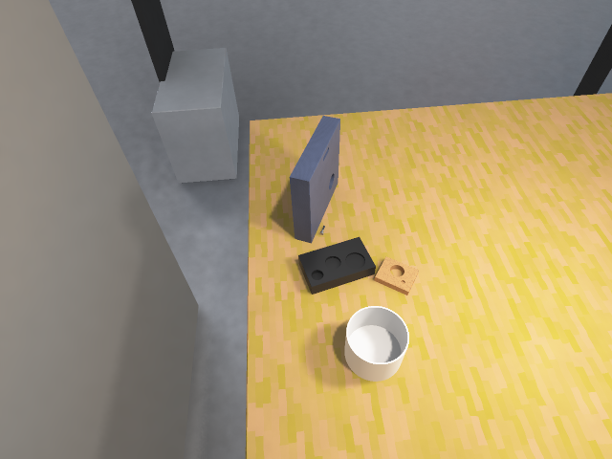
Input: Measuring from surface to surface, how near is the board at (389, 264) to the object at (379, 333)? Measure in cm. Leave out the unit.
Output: 7.7
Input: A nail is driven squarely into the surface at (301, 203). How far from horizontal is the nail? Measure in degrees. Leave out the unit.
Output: 0
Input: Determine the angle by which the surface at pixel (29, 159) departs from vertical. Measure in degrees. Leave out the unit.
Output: 0
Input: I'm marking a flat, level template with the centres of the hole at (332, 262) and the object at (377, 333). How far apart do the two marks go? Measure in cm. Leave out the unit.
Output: 16.3
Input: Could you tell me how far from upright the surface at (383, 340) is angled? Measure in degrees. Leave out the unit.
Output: 90
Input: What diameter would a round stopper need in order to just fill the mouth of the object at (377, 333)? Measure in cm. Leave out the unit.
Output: 8.5
